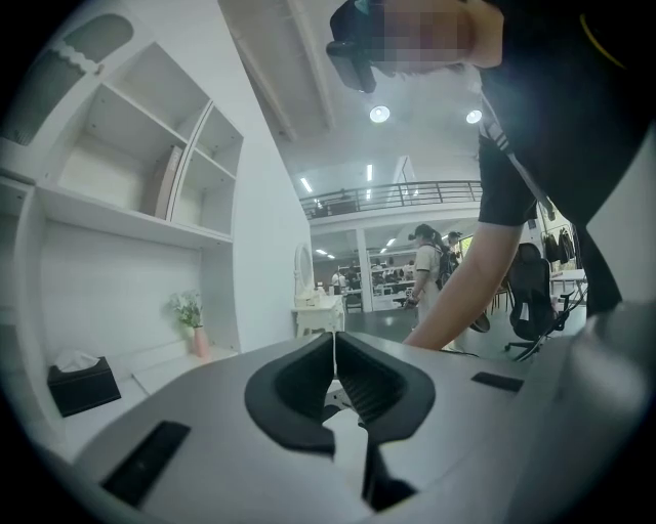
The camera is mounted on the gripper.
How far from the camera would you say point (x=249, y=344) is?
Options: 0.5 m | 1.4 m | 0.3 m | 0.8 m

0.8 m

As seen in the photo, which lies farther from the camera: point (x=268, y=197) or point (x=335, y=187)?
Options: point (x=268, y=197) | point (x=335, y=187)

point (x=335, y=187)

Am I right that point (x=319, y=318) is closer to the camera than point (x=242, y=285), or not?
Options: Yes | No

No

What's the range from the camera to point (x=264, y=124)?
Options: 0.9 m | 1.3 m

1.3 m

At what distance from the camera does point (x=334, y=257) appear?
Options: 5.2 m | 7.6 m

5.2 m

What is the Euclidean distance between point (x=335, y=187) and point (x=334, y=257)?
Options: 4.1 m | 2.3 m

2.3 m

